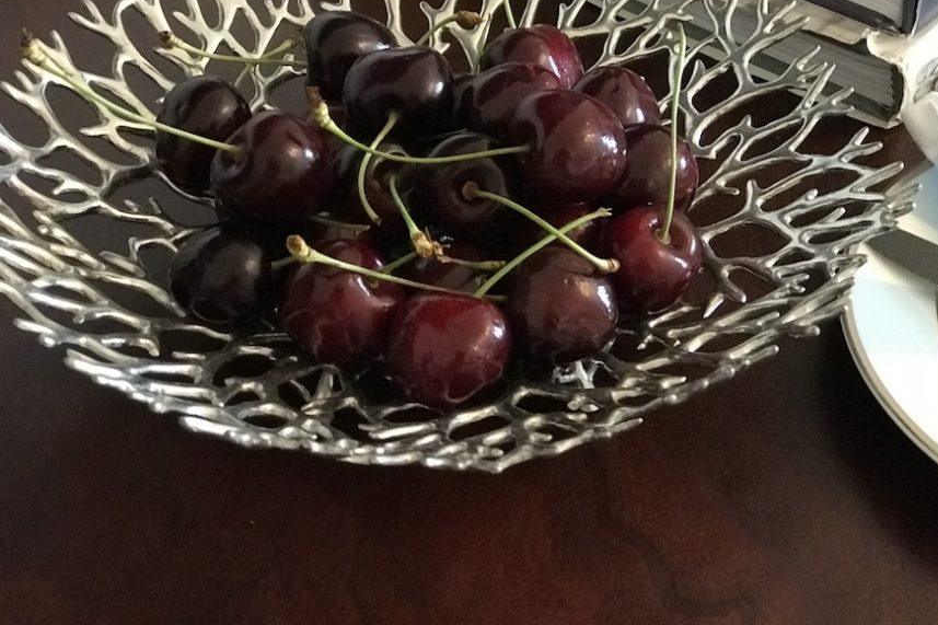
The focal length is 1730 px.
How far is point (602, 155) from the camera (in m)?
0.365
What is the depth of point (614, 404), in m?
0.353
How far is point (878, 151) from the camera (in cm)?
46.7
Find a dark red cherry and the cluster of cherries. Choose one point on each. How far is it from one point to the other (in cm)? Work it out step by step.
Dark red cherry: at (340, 307), depth ≈ 35.2 cm
Cluster of cherries: at (427, 199), depth ≈ 37.7 cm
Gap in the image plane ≈ 2.7 cm
Depth gap = 37.7 - 35.2 = 2.5 cm
Straight-line distance = sqrt(gap in the image plane^2 + depth gap^2) = sqrt(2.7^2 + 2.5^2) = 3.7 cm
